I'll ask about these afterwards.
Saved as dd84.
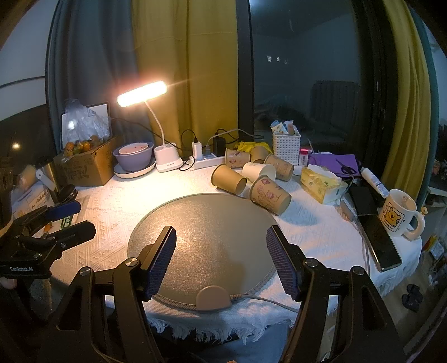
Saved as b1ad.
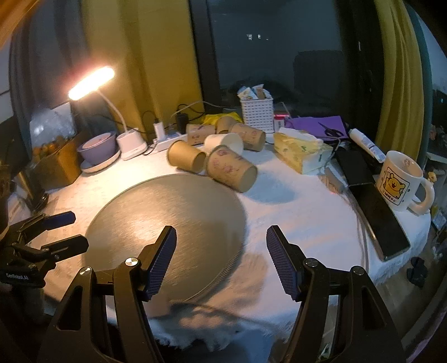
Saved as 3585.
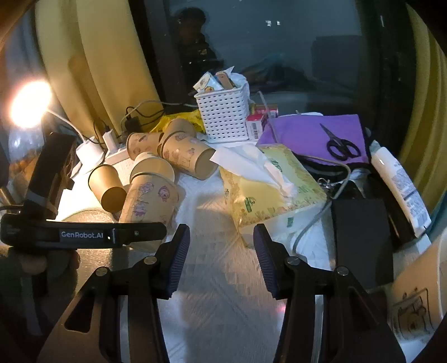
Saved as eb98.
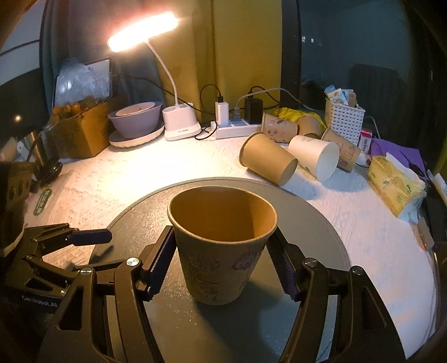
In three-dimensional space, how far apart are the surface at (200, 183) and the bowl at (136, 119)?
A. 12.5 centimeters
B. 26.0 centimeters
B
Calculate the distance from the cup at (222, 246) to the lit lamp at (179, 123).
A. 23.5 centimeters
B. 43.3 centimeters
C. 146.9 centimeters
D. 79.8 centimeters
B
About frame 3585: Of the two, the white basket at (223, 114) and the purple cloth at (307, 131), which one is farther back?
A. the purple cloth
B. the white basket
B
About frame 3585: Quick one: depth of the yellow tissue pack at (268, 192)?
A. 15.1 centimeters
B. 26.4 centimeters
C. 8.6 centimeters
A
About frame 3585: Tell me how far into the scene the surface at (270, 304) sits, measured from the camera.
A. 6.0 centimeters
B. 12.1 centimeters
B
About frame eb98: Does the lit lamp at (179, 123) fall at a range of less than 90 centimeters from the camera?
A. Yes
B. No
A
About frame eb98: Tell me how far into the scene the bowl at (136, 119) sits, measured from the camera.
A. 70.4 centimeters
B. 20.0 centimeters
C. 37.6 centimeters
C
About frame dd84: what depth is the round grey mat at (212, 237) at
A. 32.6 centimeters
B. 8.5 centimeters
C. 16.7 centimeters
A
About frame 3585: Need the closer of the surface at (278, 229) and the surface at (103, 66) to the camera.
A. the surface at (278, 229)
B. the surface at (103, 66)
A
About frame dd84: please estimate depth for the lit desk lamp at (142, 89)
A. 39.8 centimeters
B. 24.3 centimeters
A
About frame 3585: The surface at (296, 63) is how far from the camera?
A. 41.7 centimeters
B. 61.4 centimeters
A
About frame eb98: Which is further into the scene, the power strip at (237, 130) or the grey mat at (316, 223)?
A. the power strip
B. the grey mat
A
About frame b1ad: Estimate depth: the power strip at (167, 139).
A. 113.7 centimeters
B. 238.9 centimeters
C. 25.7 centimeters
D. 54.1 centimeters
D
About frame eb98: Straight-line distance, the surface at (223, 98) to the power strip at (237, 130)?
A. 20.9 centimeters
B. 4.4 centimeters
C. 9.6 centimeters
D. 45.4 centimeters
C
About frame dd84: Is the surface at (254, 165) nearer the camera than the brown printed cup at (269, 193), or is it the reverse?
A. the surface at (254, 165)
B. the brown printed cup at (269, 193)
B
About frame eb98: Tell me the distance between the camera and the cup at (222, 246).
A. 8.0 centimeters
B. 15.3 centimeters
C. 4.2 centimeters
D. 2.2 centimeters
A
